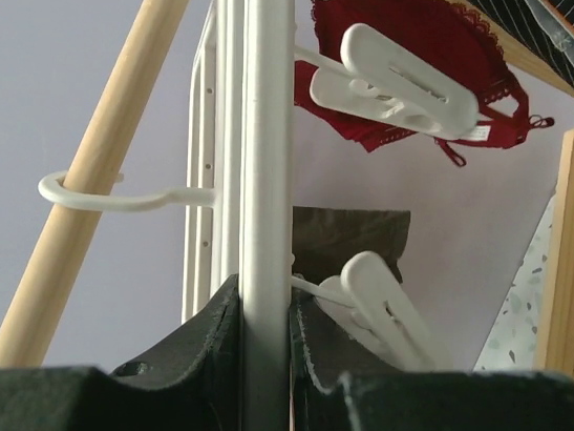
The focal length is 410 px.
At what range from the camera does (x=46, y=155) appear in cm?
48.5

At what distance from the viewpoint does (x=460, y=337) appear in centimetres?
63.0

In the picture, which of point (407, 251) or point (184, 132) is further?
point (407, 251)

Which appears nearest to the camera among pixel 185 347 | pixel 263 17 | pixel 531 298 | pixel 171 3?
pixel 185 347

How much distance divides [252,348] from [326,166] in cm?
45.3

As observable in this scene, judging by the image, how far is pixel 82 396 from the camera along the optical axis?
0.033 m

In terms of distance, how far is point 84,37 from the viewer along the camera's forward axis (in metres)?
0.470

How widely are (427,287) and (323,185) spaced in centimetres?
22.5

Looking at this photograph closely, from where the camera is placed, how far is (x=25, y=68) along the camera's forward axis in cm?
46.6

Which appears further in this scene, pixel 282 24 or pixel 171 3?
pixel 171 3

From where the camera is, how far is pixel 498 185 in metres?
0.593

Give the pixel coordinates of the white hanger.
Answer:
[266,113]

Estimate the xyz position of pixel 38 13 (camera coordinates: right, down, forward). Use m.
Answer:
(-0.282, -0.229, 0.459)

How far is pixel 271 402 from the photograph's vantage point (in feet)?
0.343

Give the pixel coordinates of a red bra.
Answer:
[434, 37]

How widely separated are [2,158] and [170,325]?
0.288 meters

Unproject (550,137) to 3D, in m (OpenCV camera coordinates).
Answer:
(0.388, -0.115, 0.591)

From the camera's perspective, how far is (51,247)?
0.243m

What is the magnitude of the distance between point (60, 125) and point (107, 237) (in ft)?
0.474
